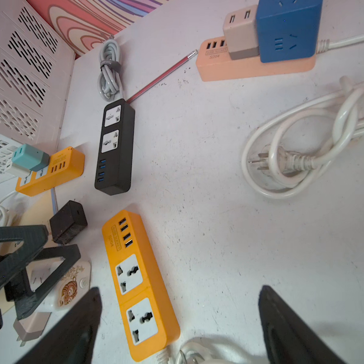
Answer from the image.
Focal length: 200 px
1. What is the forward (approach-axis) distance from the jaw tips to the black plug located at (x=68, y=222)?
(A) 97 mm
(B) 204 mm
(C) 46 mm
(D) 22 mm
(B)
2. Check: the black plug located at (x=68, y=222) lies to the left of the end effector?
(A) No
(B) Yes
(B)
